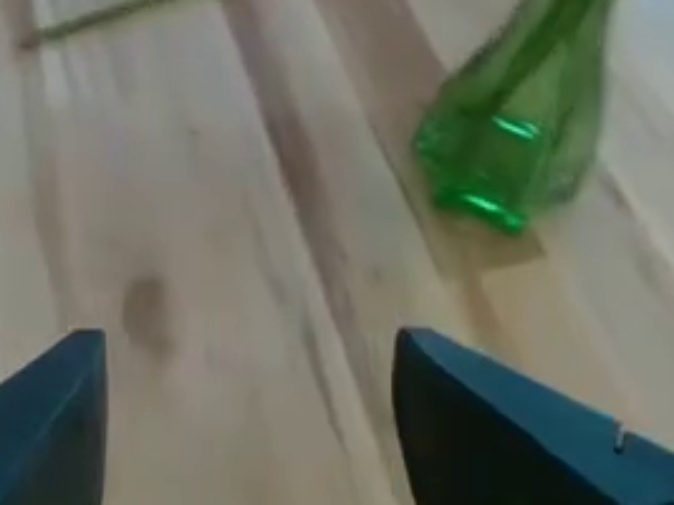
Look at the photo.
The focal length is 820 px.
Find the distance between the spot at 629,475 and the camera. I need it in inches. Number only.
2.9
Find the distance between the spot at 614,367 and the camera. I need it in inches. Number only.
12.2
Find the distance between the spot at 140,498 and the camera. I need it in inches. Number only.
10.1
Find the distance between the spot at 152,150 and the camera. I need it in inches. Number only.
13.1
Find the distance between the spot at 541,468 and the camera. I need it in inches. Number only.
3.0
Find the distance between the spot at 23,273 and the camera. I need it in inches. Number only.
11.5
